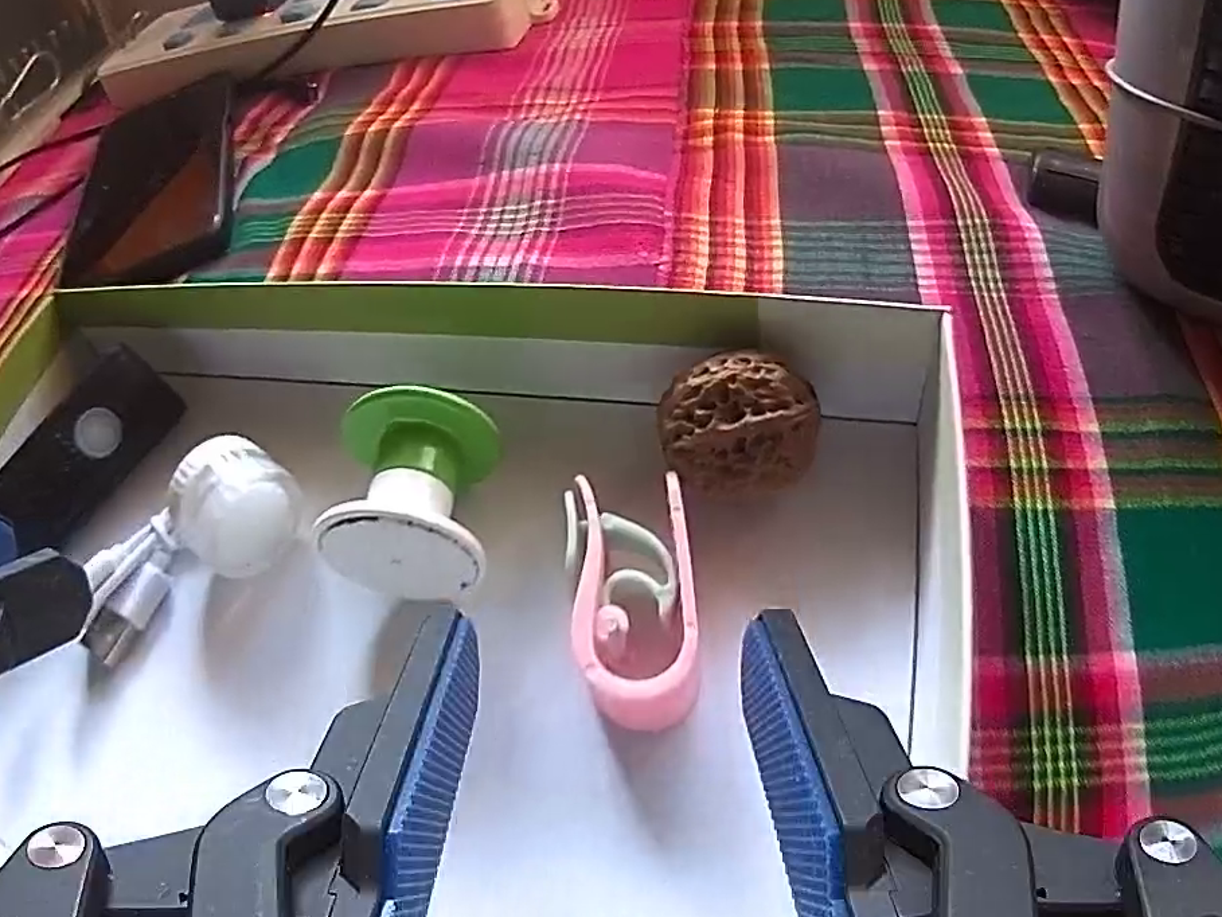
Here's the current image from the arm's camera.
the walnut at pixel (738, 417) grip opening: 31 millimetres
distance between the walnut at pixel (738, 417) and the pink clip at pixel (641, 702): 56 millimetres
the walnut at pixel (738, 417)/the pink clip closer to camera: the pink clip
